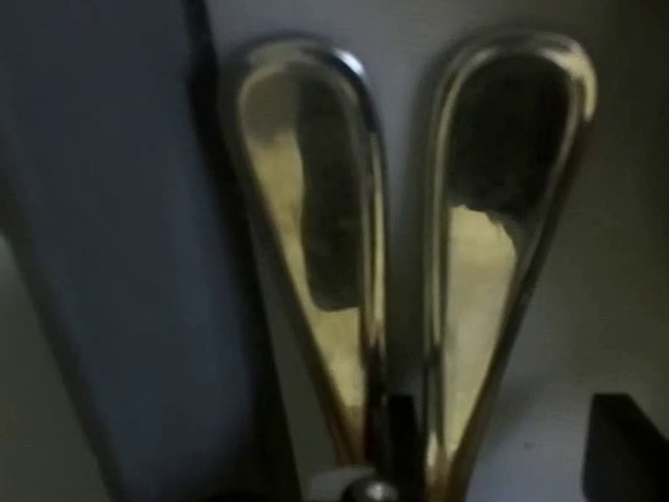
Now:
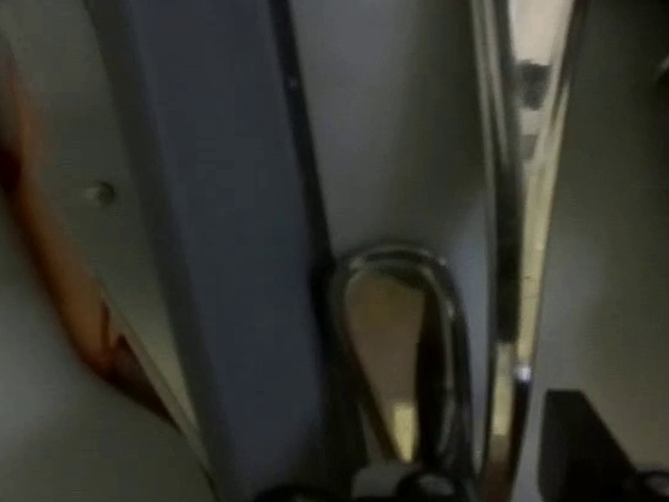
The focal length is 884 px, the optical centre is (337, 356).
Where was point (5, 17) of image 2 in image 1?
out of view
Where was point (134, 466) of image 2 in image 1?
out of view
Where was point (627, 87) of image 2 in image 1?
out of view
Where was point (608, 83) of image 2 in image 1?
out of view
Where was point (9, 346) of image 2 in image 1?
out of view
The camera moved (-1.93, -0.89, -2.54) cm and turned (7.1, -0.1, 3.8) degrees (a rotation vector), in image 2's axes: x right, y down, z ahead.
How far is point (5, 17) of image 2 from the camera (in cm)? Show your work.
Same point in image 1: out of view, so can't triangulate
Depth: about 13.8 cm
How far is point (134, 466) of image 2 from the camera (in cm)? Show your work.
Same point in image 1: out of view, so can't triangulate
Depth: about 18.1 cm
